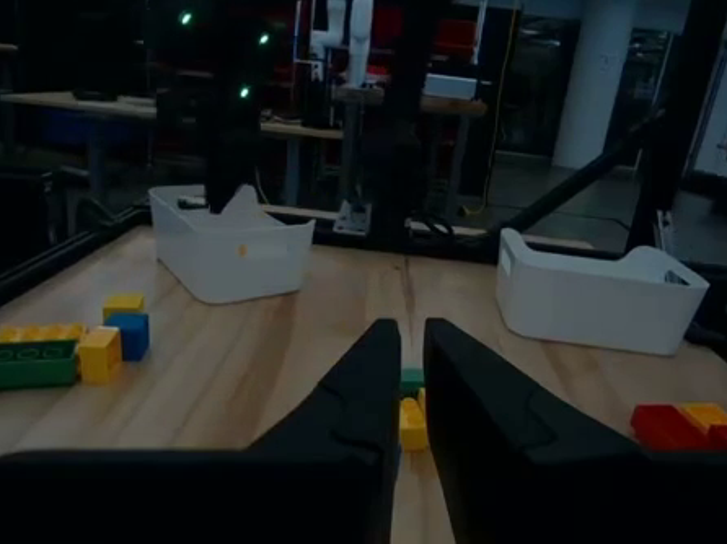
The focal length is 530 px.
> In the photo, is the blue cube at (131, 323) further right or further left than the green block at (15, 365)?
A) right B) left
A)
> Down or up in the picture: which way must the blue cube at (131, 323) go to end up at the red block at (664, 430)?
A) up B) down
B)
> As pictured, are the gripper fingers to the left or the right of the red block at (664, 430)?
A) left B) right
A)
